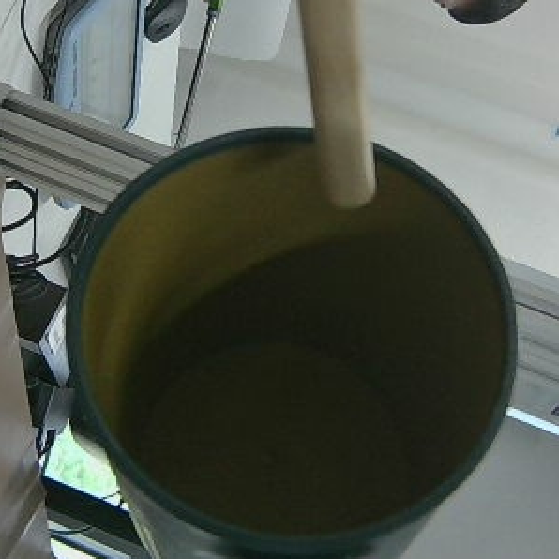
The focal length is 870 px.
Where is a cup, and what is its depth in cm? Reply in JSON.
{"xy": [291, 359], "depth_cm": 22.2}
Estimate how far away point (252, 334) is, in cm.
22.0
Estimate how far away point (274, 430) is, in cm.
21.1
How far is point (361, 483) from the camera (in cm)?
20.1
